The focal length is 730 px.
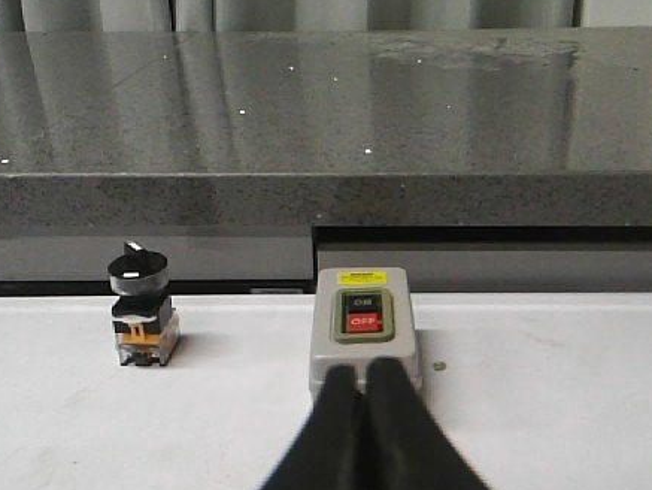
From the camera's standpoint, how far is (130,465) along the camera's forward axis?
0.389 m

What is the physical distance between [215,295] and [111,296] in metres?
0.075

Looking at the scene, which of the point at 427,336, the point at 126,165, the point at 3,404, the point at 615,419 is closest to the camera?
the point at 615,419

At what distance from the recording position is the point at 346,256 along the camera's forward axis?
0.542m

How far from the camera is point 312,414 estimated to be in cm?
9.5

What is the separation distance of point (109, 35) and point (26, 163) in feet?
1.889

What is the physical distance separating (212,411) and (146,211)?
0.534 ft

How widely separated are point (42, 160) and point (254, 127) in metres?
0.166

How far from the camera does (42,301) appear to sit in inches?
21.58

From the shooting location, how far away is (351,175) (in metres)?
0.503

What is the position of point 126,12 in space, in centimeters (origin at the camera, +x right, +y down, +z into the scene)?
(-28.8, -33.5, 106.7)

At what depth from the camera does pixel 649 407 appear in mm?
416

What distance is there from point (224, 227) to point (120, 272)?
0.341 feet

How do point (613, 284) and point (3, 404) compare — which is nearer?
point (3, 404)

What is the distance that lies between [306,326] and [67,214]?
0.604 ft

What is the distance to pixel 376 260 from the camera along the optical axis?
0.544 m

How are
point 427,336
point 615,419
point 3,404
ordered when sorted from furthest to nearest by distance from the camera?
1. point 427,336
2. point 3,404
3. point 615,419

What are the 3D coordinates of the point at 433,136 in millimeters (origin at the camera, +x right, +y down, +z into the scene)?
(86, -87, 584)

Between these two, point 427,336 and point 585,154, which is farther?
point 585,154

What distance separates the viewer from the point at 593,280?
1.771 feet

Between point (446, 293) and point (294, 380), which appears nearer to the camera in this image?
point (294, 380)

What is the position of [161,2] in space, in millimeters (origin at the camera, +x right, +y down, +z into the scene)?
(-235, -348, 1058)

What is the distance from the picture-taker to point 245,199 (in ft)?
1.687
